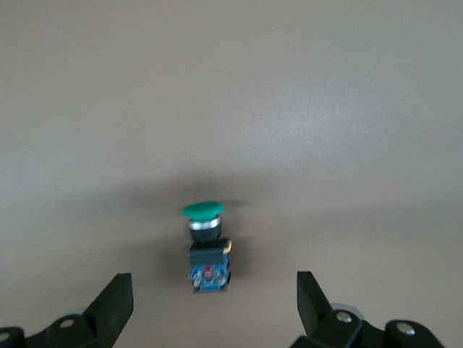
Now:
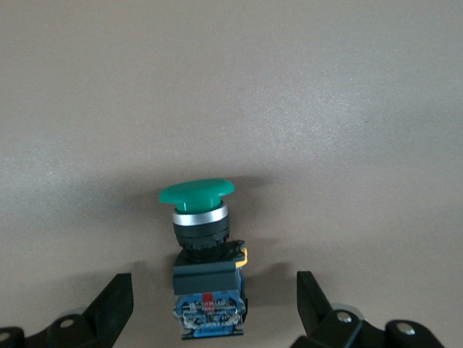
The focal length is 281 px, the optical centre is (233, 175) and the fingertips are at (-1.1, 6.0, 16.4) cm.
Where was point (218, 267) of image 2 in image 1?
[214, 252]
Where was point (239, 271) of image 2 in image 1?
[226, 255]
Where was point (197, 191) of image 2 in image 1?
[202, 210]
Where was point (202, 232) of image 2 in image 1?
[205, 233]
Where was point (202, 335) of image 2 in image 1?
[204, 291]
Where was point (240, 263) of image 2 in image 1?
[226, 250]
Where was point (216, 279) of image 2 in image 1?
[213, 259]
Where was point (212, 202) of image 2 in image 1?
[211, 217]
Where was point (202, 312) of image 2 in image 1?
[205, 277]
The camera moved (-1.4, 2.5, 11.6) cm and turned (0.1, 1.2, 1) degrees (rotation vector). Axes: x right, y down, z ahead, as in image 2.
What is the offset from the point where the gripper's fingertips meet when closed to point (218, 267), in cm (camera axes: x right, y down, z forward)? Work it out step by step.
In image 1: (214, 252)
Lens distortion: small
With the camera's turn undone = (214, 252) rotated by (-0.1, -1.2, -1) degrees = (209, 253)
Parallax in y = 253 - 267 = -14 px
Pixels from centre = 253 - 175 = 78 px
Depth = (focal length * move down - pixels from centre * move ahead) / parallax = (281 * 2.5 - 78 * 11.6) / (-14) = (702.5 - 904.8) / (-14) = -202.3 / (-14) = 14.5 cm
Right of the camera = (x - centre x) * depth / focal length = (218 - 233) * 14.5 / 281 = -0.8 cm
Down from the camera = (y - centre y) * depth / focal length = (267 - 175) * 14.5 / 281 = 4.7 cm
Offset = (right, down, depth) - fingertips = (-0.8, 4.7, 14.5) - (-1.1, 6.0, 16.4) = (0.3, -1.3, -1.9) cm
Would the fingertips close on that exact spot? maybe
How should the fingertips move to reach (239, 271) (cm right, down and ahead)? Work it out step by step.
In image 1: (226, 255)
Lens distortion: small
With the camera's turn undone = (226, 255) rotated by (-0.1, -1.2, -1) degrees = (222, 256)
Parallax in x = 222 - 239 = -17 px
Pixels from centre = 222 - 233 = -11 px
Depth = (focal length * move right - pixels from centre * move ahead) / parallax = (281 * (-1.4) - (-11) * 11.6) / (-17) = (-393.4 - (-127.6)) / (-17) = -265.8 / (-17) = 15.6 cm
Right of the camera = (x - centre x) * depth / focal length = (239 - 233) * 15.6 / 281 = 0.3 cm
Down from the camera = (y - centre y) * depth / focal length = (271 - 175) * 15.6 / 281 = 5.3 cm
Offset = (right, down, depth) - fingertips = (0.3, 5.3, 15.6) - (-1.1, 6.0, 16.4) = (1.4, -0.7, -0.8) cm
Would the fingertips close on that exact spot? yes
